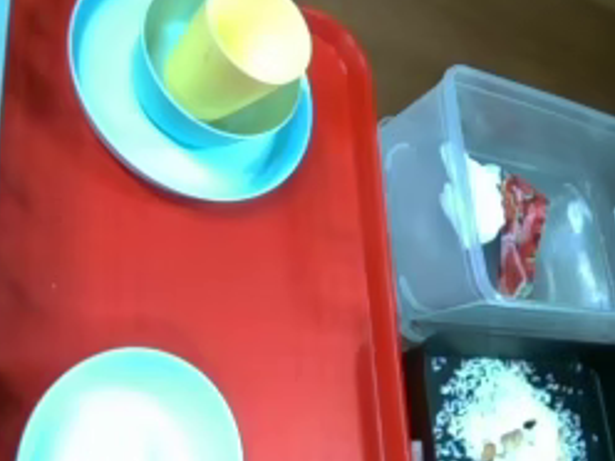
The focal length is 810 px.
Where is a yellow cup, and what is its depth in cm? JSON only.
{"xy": [244, 48], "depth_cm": 48.0}
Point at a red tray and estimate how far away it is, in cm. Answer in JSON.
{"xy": [244, 286], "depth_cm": 52.7}
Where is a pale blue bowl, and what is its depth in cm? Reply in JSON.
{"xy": [127, 459], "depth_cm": 42.6}
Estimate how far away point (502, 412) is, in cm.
63.0
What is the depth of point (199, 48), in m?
0.477
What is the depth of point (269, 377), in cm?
51.4
